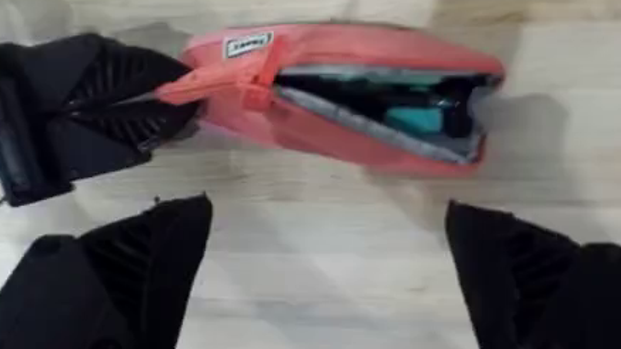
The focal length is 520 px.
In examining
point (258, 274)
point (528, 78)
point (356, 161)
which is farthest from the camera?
point (258, 274)

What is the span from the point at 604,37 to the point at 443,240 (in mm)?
187

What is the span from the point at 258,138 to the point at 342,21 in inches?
4.15

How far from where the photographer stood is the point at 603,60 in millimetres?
354

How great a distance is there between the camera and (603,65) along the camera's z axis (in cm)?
35.5

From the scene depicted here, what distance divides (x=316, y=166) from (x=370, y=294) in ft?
0.392

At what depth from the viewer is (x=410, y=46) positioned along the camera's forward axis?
12.68 inches

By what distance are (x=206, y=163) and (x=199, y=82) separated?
12.9 cm

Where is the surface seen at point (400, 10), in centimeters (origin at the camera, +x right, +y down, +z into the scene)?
(6.5, -11.8, 37.2)

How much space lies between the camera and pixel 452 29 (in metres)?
0.368

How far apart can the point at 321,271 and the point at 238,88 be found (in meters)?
0.196

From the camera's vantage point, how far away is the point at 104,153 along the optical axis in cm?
33.5

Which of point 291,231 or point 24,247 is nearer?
point 291,231

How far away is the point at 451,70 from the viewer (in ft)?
0.984

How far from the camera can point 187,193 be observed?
0.447m

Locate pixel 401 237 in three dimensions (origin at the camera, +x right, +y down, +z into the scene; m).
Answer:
(0.074, 0.051, 0.420)

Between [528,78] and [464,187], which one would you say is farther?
[464,187]

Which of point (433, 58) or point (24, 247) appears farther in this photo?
point (24, 247)

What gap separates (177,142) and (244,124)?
0.093m

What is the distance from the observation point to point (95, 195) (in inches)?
18.33

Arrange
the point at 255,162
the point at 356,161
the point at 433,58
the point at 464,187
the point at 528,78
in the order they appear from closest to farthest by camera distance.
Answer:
the point at 433,58, the point at 356,161, the point at 528,78, the point at 464,187, the point at 255,162

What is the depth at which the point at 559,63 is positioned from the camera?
0.360 meters

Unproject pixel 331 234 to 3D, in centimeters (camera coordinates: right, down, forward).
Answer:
(1.7, 5.0, 43.2)
